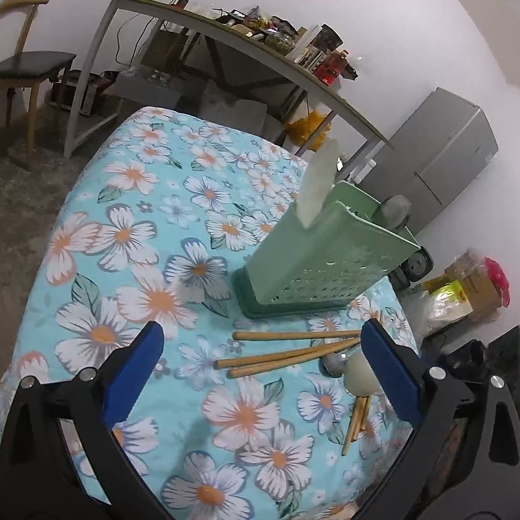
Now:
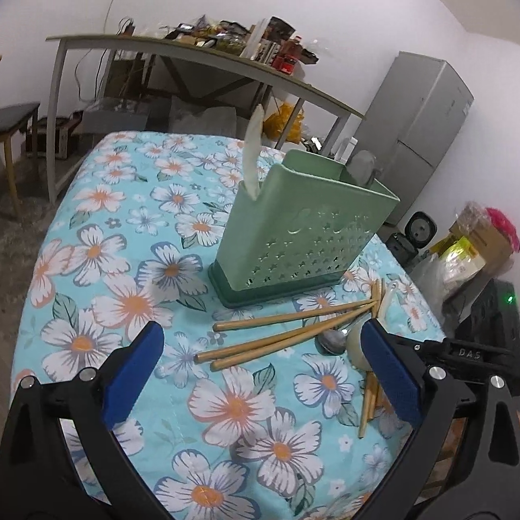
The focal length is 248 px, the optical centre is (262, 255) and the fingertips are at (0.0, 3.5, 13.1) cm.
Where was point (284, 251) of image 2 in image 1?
[314, 277]
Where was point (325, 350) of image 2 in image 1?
[327, 371]
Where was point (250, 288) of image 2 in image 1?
[274, 303]
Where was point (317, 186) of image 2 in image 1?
[364, 229]
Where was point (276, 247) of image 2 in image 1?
[310, 273]
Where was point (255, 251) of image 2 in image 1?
[292, 274]
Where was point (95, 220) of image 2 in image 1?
[126, 200]
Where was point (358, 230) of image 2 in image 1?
[379, 268]
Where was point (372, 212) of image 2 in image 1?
[395, 254]
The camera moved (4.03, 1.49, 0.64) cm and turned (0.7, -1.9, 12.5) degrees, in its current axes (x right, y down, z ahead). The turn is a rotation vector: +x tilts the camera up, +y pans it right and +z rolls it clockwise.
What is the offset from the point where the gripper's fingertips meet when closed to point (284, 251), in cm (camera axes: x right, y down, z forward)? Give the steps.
Same point in image 1: (314, 277)
Lens distortion: small
Without the rotation = (314, 277) rotated by (-0.7, 1.9, -12.5) degrees = (327, 267)
Shift in x = 327 - 284 = 43 px
Pixels from centre = 327 - 262 = 65 px
Depth = (focal length * move right - pixels from centre * move ahead) / shift = (248 * 4.03 - 65 * 0.64) / 43 = (999.44 - 41.6) / 43 = 957.84 / 43 = 22.3 cm
Right of the camera = (x - centre x) * depth / focal length = (284 - 262) * 22.3 / 248 = 2.0 cm
Down from the camera = (y - centre y) * depth / focal length = (251 - 255) * 22.3 / 248 = -0.4 cm
Offset = (right, down, depth) - fingertips = (2.0, -0.4, 22.3) - (0.0, 3.5, 13.1) = (2.0, -3.9, 9.2) cm
Between the fingers? no
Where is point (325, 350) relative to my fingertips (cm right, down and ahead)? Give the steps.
Same point in image 1: (327, 371)
Lens distortion: too large to triangulate
Depth: about 23.1 cm
Right of the camera: about 6.3 cm
Down from the camera: about 9.6 cm
Offset = (right, down, depth) - fingertips = (6.3, 9.6, 23.1) - (0.0, 3.5, 13.1) = (6.3, 6.1, 10.0) cm
Between the fingers? no
